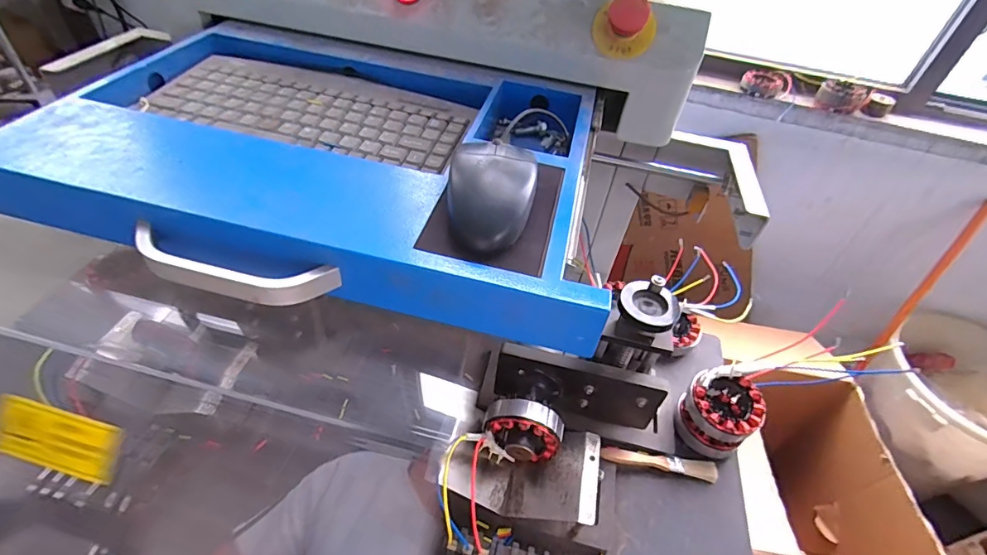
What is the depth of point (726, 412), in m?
0.555
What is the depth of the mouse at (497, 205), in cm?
30.8
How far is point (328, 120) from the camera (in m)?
0.427
